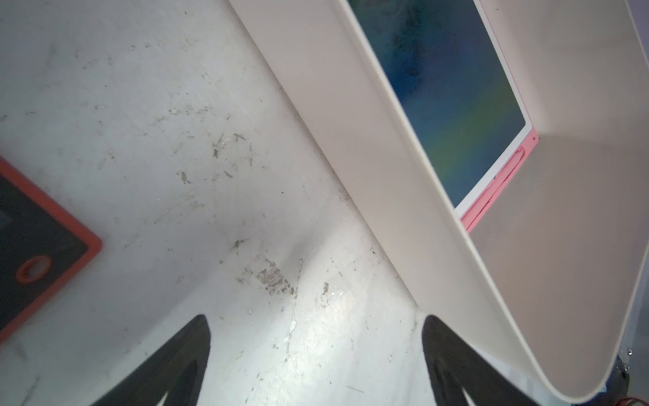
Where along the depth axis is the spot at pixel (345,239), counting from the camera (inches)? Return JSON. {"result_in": 6}
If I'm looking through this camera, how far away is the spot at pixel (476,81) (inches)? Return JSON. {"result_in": 7}
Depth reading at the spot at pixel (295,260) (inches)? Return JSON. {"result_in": 5}
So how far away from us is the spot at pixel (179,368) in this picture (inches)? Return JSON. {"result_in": 3}
